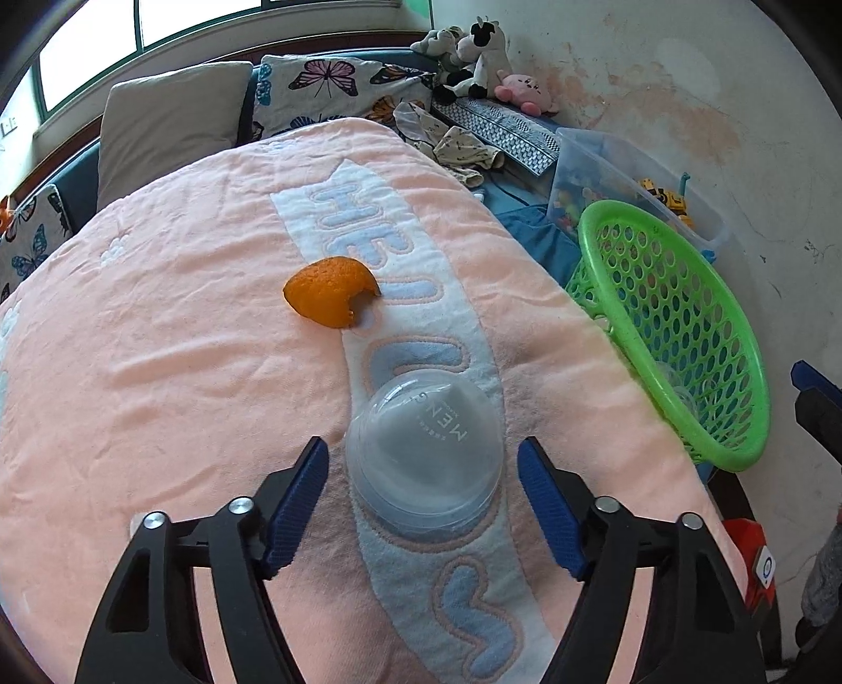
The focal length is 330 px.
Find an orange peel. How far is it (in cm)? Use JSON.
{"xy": [320, 293], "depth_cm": 15.1}
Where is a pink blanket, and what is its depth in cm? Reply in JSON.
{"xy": [162, 376], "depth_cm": 13.8}
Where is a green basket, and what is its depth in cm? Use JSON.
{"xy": [664, 307], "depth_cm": 31.1}
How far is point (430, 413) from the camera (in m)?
0.136
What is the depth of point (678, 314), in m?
0.298
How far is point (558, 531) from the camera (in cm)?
7.5
